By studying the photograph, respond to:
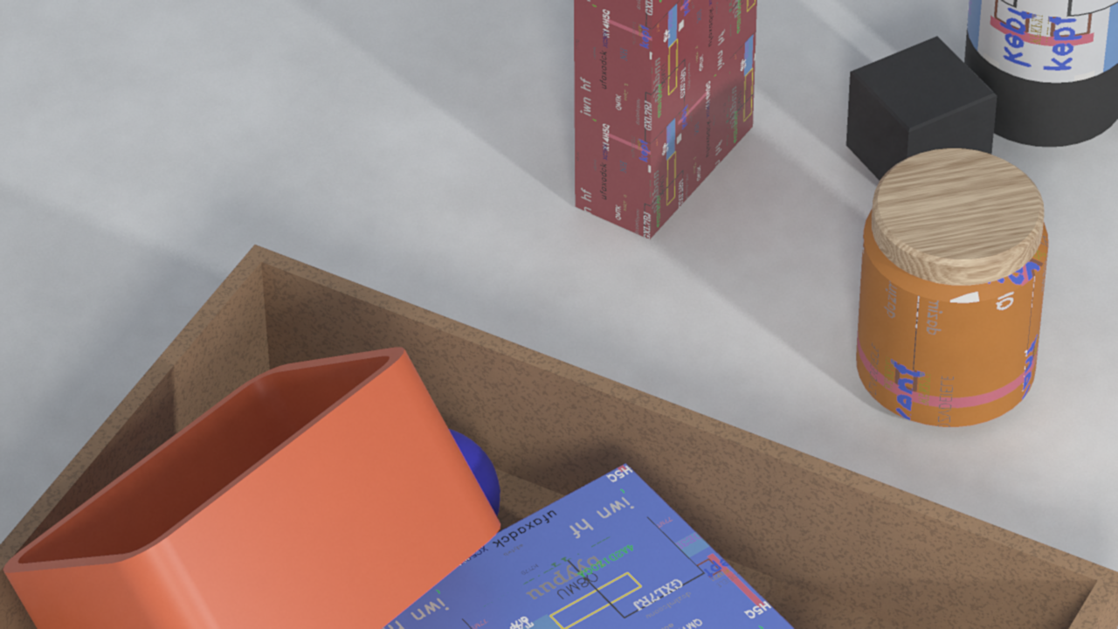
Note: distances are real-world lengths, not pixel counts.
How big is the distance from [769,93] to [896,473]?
24.8cm

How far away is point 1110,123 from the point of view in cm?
197.4

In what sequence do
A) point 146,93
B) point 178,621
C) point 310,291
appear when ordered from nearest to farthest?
point 178,621, point 310,291, point 146,93

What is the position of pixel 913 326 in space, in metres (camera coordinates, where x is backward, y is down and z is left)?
(-1.796, 0.005, -0.149)

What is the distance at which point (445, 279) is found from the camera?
190.8 cm

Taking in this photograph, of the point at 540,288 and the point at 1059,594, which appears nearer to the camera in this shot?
the point at 1059,594

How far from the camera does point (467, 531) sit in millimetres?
1641

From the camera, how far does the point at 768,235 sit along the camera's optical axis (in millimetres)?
1926

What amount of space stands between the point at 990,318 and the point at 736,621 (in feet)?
0.679

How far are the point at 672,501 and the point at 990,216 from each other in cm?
17.9

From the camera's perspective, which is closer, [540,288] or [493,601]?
[493,601]

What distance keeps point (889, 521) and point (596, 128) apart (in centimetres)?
27.1

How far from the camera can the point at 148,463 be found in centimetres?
167.7

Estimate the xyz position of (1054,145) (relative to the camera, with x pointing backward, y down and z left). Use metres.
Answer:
(-1.966, -0.078, -0.228)

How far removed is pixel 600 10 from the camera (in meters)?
1.846

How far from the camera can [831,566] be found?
1.753 m

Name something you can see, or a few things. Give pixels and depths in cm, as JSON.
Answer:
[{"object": "bin", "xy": [279, 523], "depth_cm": 158.9}, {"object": "block", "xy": [917, 107], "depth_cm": 191.6}]

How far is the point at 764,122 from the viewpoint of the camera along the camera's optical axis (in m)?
1.980
